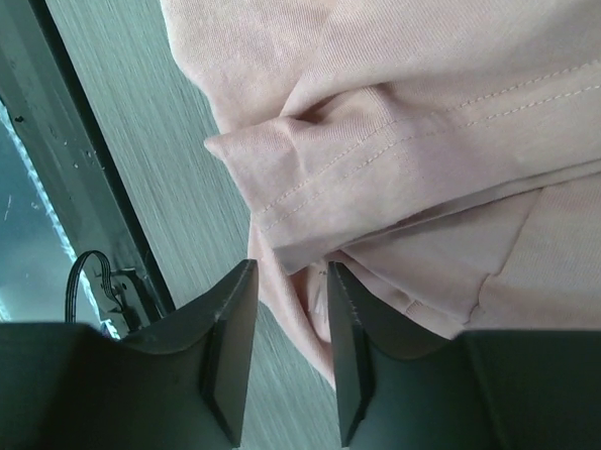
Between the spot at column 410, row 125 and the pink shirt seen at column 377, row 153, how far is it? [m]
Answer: 0.012 m.
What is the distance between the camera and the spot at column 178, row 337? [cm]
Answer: 7.7 cm.
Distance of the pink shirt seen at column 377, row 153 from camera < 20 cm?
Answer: Yes.
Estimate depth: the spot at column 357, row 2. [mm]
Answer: 105 mm.
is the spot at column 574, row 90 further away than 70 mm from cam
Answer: Yes.
